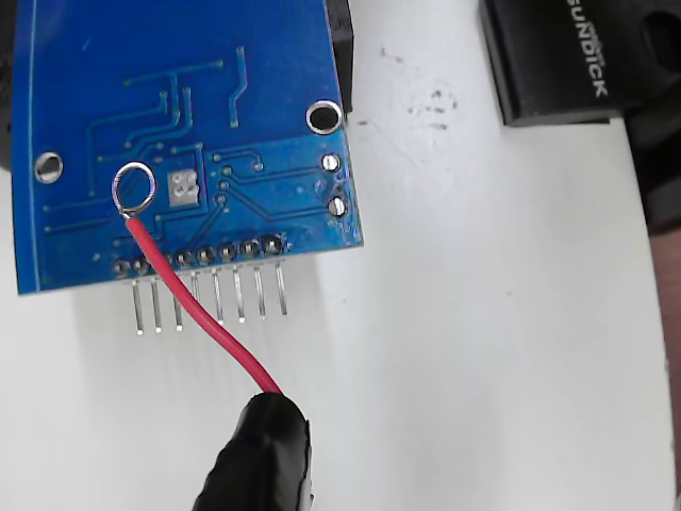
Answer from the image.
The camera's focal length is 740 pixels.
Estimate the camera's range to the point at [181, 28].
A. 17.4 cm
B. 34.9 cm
A
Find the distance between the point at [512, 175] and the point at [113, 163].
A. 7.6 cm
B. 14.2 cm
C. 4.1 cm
B
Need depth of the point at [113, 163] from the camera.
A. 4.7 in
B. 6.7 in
B
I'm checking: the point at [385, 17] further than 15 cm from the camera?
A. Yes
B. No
A
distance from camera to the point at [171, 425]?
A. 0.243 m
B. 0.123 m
A
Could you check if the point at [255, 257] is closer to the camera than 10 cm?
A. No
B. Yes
A
